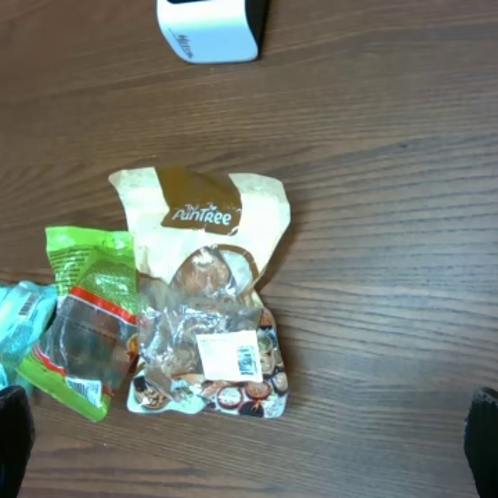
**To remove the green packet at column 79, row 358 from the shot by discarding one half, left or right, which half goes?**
Left.

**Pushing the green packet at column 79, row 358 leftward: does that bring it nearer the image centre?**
No.

